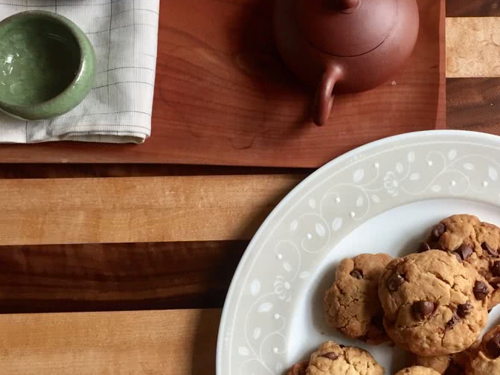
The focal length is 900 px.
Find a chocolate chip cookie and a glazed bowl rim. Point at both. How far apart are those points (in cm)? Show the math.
Chocolate chip cookie: at (433, 302), depth: about 47.7 cm
Glazed bowl rim: at (53, 99), depth: about 49.2 cm
Offset in the image plane: about 23.1 cm
Depth offset = 49.2 - 47.7 = 1.5 cm
Total distance = sqrt(offset in the image plane^2 + depth offset^2) = sqrt(23.1^2 + 1.5^2) = 23.1 cm
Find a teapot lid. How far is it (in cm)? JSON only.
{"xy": [346, 4], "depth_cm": 46.8}
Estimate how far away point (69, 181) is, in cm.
53.5
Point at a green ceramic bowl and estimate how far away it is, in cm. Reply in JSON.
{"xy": [36, 65], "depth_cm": 51.9}
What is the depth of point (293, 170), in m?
0.530
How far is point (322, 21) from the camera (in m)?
0.481
